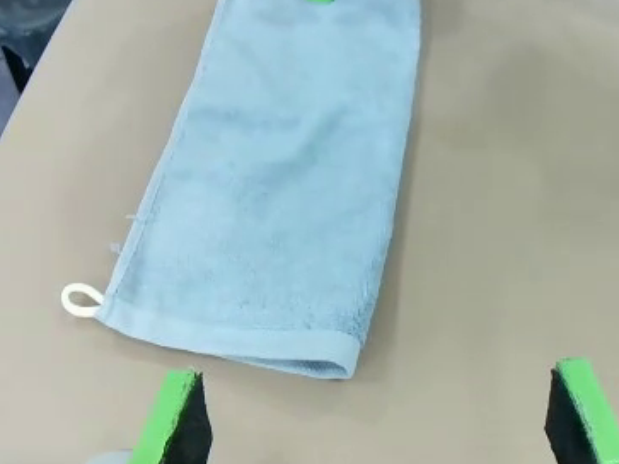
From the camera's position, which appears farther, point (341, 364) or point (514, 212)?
point (514, 212)

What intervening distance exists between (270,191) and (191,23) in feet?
0.64

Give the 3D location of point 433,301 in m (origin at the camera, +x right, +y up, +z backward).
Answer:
(0.075, -0.042, -0.369)

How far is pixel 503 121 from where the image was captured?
431mm

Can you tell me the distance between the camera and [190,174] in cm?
42.5

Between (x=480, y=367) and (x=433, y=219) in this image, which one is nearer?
(x=480, y=367)

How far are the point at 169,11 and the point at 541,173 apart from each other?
1.133ft

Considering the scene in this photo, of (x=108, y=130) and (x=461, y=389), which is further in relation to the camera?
(x=108, y=130)

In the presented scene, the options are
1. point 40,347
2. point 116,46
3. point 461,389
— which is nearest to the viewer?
point 461,389

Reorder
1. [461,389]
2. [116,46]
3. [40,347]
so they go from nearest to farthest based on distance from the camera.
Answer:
[461,389], [40,347], [116,46]

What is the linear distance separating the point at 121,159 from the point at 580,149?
1.101ft

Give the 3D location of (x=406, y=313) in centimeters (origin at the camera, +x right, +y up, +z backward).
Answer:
(5.8, -4.9, -36.7)

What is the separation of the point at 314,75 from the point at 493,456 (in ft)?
0.98

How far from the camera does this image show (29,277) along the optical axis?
398 mm

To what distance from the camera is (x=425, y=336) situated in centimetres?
35.8

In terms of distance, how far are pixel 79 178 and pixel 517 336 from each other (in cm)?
32.2

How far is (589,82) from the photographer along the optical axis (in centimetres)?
44.5

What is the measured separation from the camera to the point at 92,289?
391 mm

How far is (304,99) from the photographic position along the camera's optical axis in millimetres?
450

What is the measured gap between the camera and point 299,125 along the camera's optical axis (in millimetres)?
438

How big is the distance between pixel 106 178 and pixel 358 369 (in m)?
0.23

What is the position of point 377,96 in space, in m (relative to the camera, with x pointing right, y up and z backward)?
(0.050, 0.100, -0.448)

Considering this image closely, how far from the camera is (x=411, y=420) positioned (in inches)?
13.18
